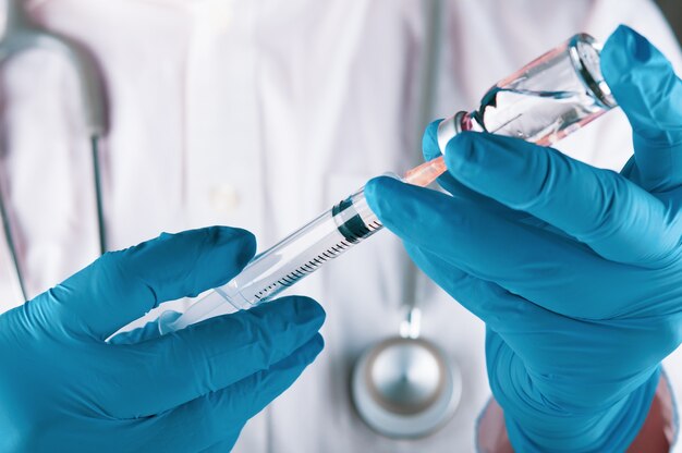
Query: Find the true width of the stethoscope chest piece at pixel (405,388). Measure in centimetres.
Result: 4.5
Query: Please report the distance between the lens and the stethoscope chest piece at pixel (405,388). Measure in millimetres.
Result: 470
